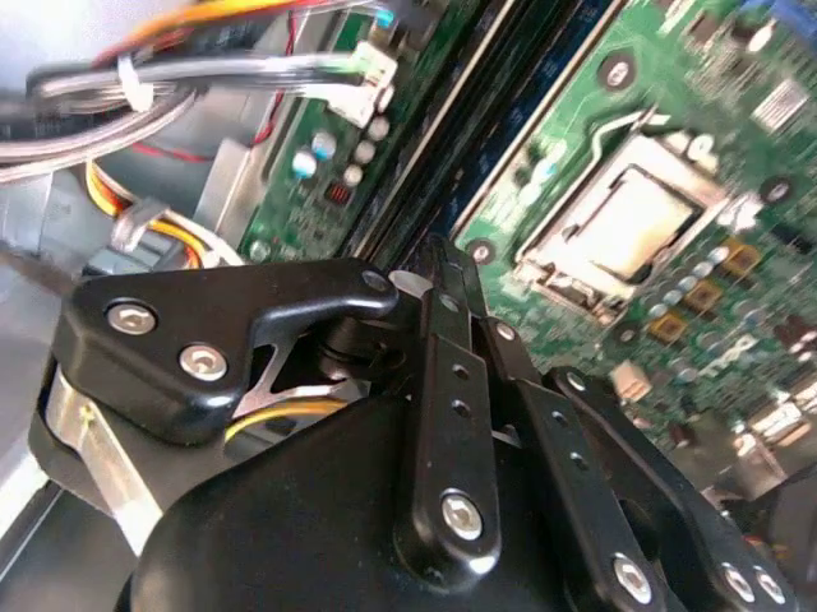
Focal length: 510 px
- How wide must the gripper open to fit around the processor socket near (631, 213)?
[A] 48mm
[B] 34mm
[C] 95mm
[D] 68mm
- [D] 68mm
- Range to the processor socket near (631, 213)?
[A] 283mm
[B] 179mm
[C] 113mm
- [B] 179mm
